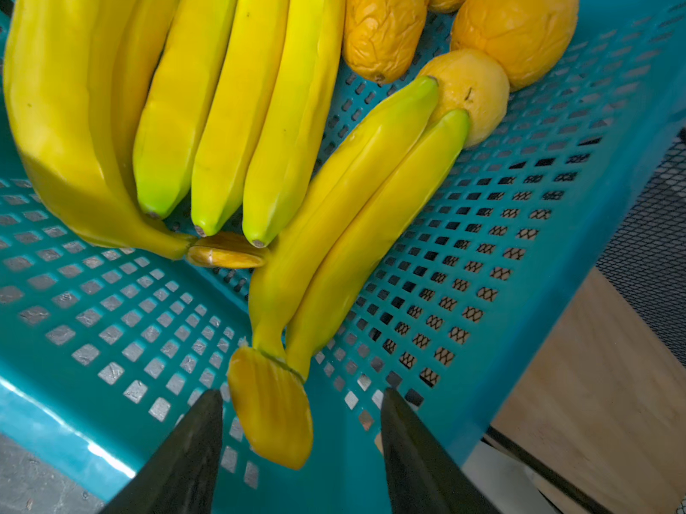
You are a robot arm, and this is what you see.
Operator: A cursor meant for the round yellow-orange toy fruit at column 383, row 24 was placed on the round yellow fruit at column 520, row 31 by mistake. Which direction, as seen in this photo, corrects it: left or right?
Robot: Left
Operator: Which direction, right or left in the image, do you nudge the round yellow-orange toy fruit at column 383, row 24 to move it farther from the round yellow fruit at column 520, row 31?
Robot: Left
